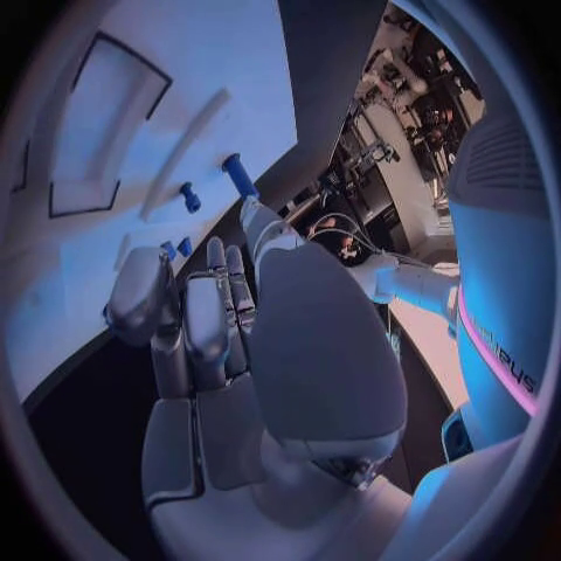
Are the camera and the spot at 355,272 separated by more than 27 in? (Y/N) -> N
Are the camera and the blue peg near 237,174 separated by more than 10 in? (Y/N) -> N
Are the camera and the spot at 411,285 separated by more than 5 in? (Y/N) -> Y
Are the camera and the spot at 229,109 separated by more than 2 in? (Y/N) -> Y
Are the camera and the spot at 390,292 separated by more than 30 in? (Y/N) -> N
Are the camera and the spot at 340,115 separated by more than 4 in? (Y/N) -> Y
